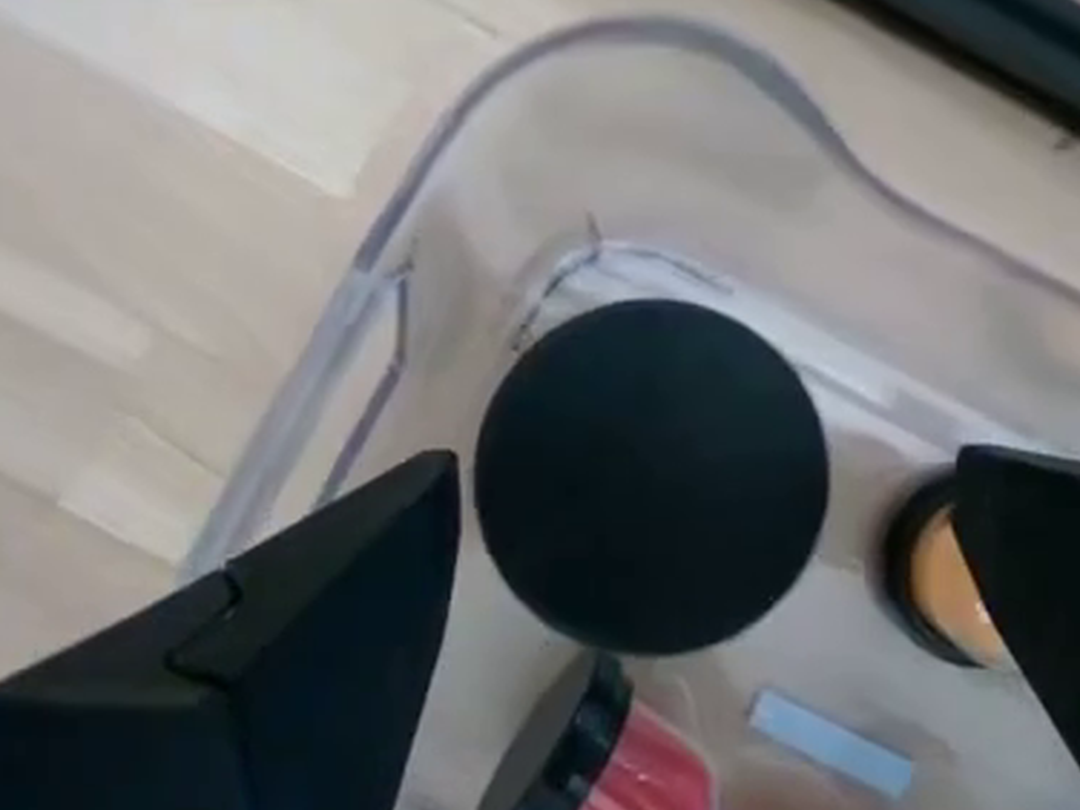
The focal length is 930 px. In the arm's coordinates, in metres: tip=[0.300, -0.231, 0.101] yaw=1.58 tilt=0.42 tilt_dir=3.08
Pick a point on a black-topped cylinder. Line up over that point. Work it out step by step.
Black-topped cylinder: pixel (650, 472)
Spot straight below the gripper: (714, 485)
Offset right in the picture ≈ -0.008 m
Offset up in the picture ≈ 0.002 m
Picture right, in the arm's axes = (cos(yaw), sin(yaw)) = (cos(1.58), sin(1.58)) = (-0.009, 1.000)
Picture up, in the arm's axes = (-sin(yaw), cos(yaw)) = (-1.000, -0.009)
Move = offset right * picture right + offset up * picture up = -0.008 * (-0.009, 1.000) + 0.002 * (-1.000, -0.009) = (-0.002, -0.008) m
Goal = tip + move = (0.300, -0.231) + (-0.002, -0.008) = (0.298, -0.239) m
Distance to move = sqrt((-0.002)^2 + (-0.008)^2) = 0.008 m
Lined up before the move (within 0.02 m)? 0.008 < 0.02, so yes
